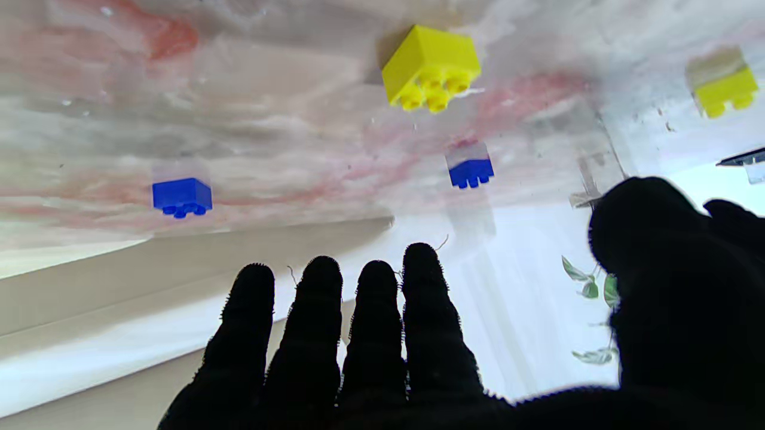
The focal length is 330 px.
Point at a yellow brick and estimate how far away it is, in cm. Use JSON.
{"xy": [431, 70], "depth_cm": 14.2}
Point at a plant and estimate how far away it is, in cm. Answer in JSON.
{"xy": [601, 356], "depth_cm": 70.3}
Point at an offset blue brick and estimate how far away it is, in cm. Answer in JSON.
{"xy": [184, 194], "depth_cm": 24.6}
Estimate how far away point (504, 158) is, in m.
0.345
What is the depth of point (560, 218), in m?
0.768
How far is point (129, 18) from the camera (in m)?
0.109
